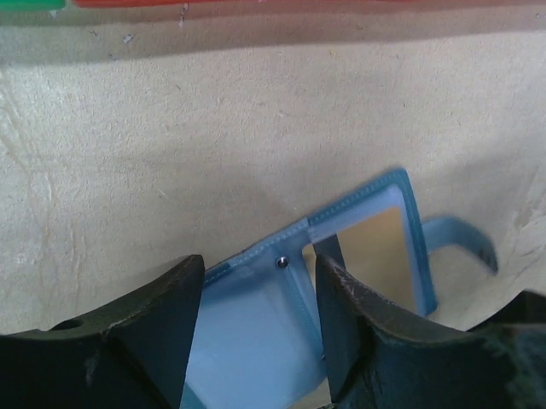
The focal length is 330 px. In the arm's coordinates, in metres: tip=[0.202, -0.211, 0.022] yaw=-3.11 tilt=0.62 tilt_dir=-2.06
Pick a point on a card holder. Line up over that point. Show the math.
Card holder: pixel (257, 347)
Going straight down, the gripper lands at: (250, 251)
Error right in the picture ≈ 0.003 m
Error up in the picture ≈ -0.058 m
Picture right, in the arm's axes = (cos(yaw), sin(yaw)) = (cos(-3.11), sin(-3.11)) = (-1.000, -0.032)
Picture up, in the arm's axes = (-sin(yaw), cos(yaw)) = (0.032, -1.000)
Move = error right * picture right + error up * picture up = 0.003 * (-1.000, -0.032) + (-0.058) * (0.032, -1.000) = (-0.005, 0.058) m
New position = tip + move = (0.202, -0.211) + (-0.005, 0.058) = (0.197, -0.153) m
Length of the move = sqrt((-0.005)^2 + 0.058^2) = 0.058 m
Lined up to begin with (within 0.02 m)? 0.058 >= 0.02, so no
